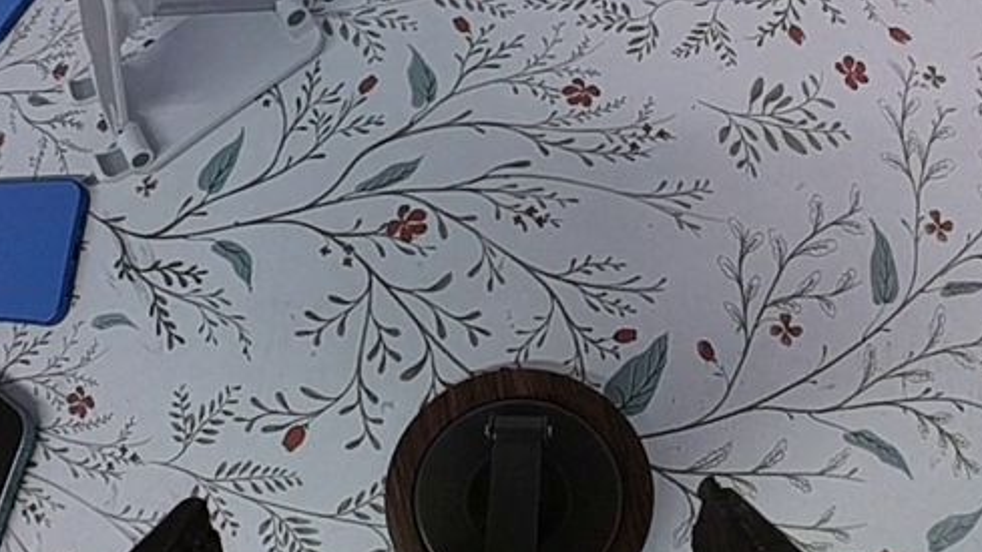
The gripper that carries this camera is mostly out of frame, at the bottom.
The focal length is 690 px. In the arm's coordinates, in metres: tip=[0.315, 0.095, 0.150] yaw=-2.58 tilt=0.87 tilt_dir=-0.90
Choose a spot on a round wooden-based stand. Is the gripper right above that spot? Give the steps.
Round wooden-based stand: at (591, 496)
Going straight down, the gripper lands at: (507, 504)
Offset right in the picture ~ 0.027 m
Offset up in the picture ~ 0.000 m
Picture right, in the arm's axes = (cos(yaw), sin(yaw)) = (cos(-2.58), sin(-2.58)) = (-0.846, -0.533)
Picture up, in the arm's axes = (-sin(yaw), cos(yaw)) = (0.533, -0.846)
Move = offset right * picture right + offset up * picture up = 0.027 * (-0.846, -0.533) + 0.000 * (0.533, -0.846) = (-0.023, -0.014) m
Goal = tip + move = (0.315, 0.095) + (-0.023, -0.014) = (0.292, 0.081) m
Length of the move = sqrt((-0.023)**2 + (-0.014)**2) = 0.027 m
Lined up (within 0.02 m)? 0.027 >= 0.02, so no
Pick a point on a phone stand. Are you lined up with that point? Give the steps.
Phone stand: at (246, 35)
Going straight down, the gripper lands at: (507, 504)
Offset right in the picture ~ -0.117 m
Offset up in the picture ~ 0.207 m
Picture right, in the arm's axes = (cos(yaw), sin(yaw)) = (cos(-2.58), sin(-2.58)) = (-0.846, -0.533)
Picture up, in the arm's axes = (-sin(yaw), cos(yaw)) = (0.533, -0.846)
Move = offset right * picture right + offset up * picture up = -0.117 * (-0.846, -0.533) + 0.207 * (0.533, -0.846) = (0.209, -0.113) m
Goal = tip + move = (0.315, 0.095) + (0.209, -0.113) = (0.524, -0.018) m
Length of the move = sqrt(0.209**2 + (-0.113)**2) = 0.238 m
Lined up (within 0.02 m)? 0.238 >= 0.02, so no
